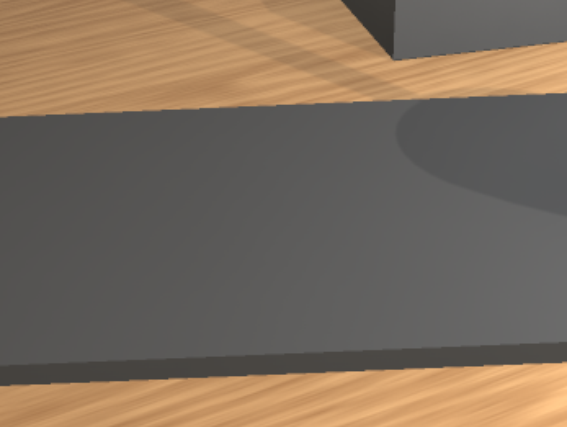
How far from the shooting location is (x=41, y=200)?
0.533 metres

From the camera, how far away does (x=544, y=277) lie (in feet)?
1.587

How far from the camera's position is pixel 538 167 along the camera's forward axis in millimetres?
558

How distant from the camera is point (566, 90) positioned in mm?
646
